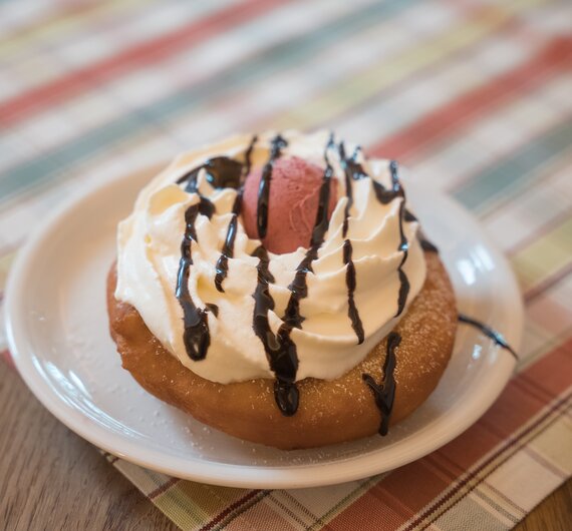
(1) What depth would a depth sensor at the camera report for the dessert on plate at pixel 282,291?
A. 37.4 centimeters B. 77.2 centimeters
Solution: A
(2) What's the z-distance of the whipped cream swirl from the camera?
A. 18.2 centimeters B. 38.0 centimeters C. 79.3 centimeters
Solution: B
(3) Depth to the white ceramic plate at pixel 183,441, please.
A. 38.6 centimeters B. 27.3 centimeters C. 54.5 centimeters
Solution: A
